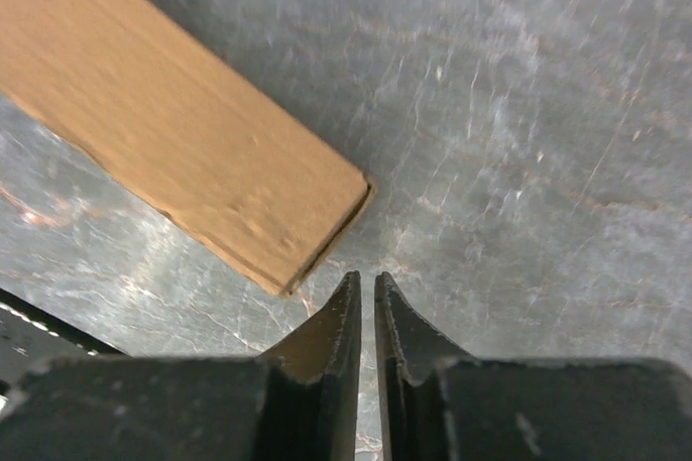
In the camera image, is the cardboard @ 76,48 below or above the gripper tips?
Above.
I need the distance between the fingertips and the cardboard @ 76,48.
0.115 meters.
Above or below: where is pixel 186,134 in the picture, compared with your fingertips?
Above.
